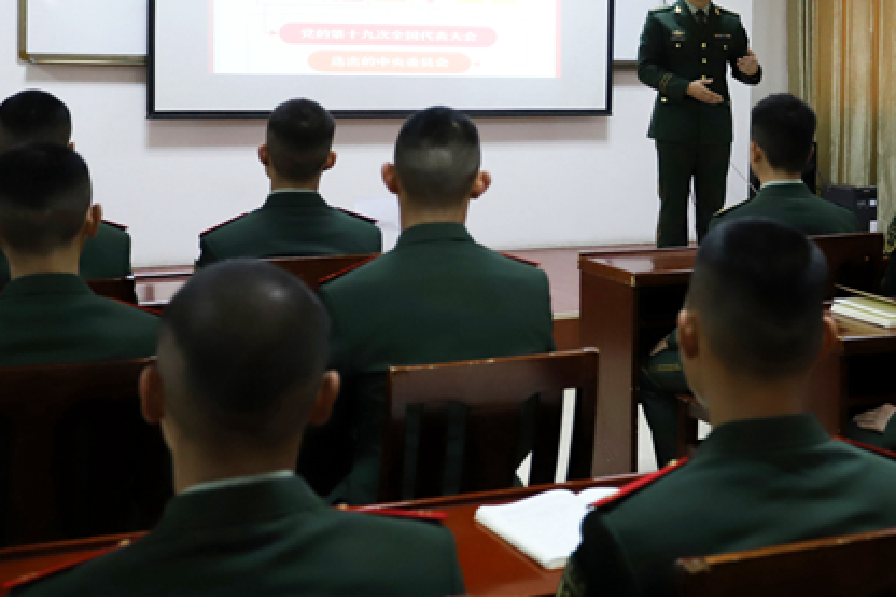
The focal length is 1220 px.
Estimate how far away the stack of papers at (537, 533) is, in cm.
149.3
